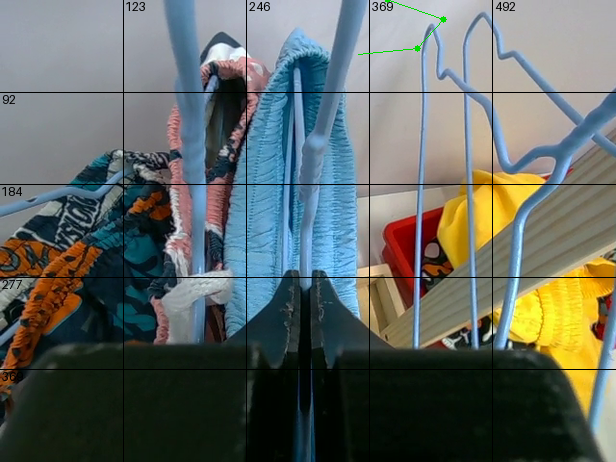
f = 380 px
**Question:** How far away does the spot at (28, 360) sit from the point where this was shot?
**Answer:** Approx. 19.5 cm

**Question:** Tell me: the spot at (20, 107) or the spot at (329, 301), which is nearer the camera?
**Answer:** The spot at (329, 301)

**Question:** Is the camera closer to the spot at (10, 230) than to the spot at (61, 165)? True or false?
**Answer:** False

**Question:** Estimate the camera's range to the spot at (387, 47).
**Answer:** Approx. 42.1 cm

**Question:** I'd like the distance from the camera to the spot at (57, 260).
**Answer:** Approx. 19.2 cm

